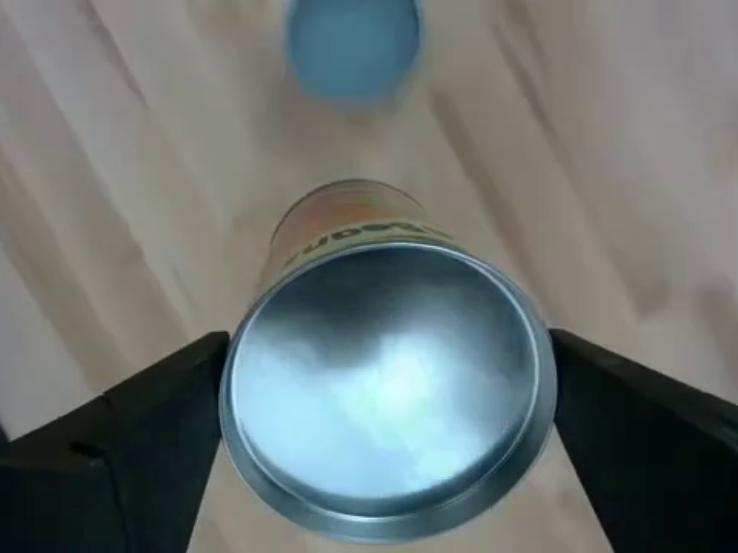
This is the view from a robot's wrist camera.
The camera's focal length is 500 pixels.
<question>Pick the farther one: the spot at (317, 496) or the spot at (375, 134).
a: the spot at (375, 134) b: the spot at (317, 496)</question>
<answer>a</answer>
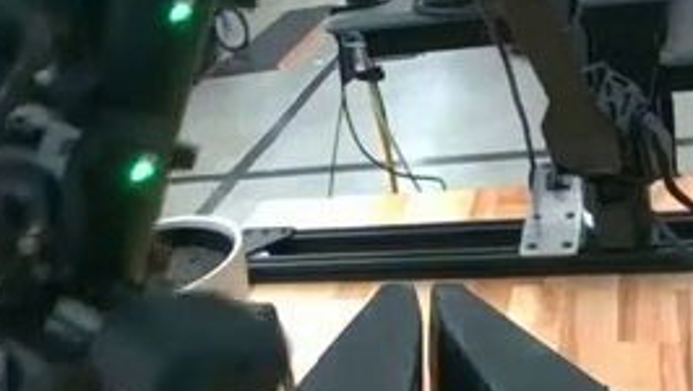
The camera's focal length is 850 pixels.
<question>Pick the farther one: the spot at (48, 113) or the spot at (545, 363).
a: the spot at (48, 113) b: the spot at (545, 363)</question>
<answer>a</answer>
